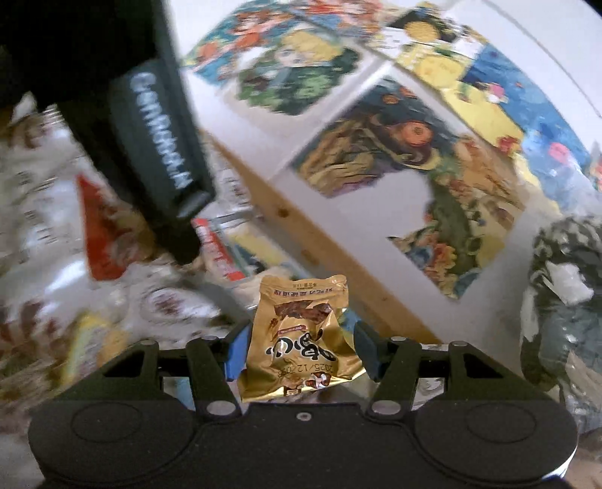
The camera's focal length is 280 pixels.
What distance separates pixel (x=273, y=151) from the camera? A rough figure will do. 67 centimetres
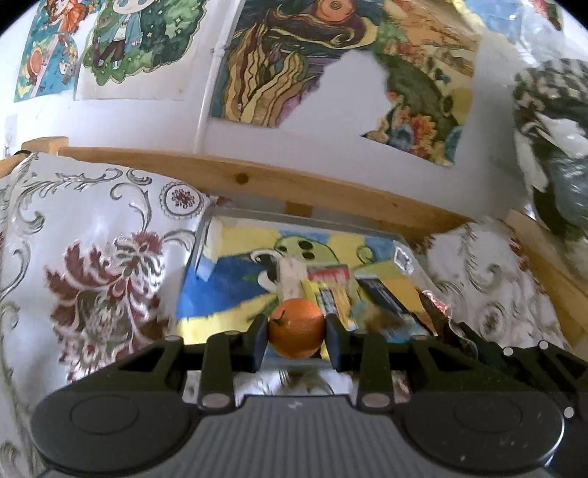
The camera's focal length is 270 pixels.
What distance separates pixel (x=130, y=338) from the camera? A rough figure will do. 23 centimetres
